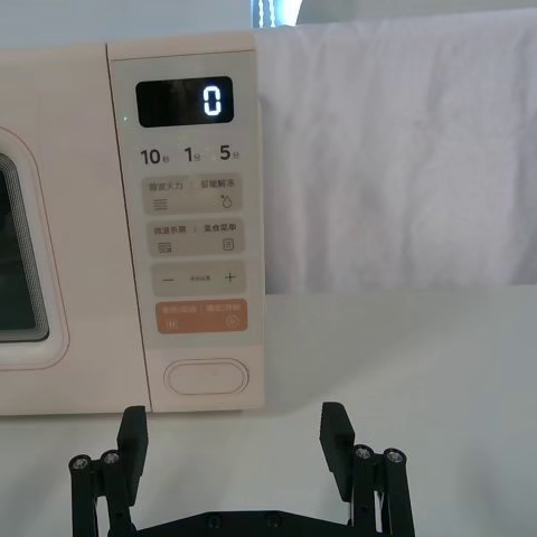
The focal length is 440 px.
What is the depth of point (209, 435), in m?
0.31
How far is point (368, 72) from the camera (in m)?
0.52
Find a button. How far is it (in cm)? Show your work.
Location: (189, 377)
Opposite edges: (165, 377), (247, 377)
Apparent span = 247 - 165 = 82 px
Real span ~ 5.7 cm
Distance from the camera = focal length * real span / apparent span = 440 * 5.7 / 82 = 30.6 cm
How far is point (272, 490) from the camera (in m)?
0.26
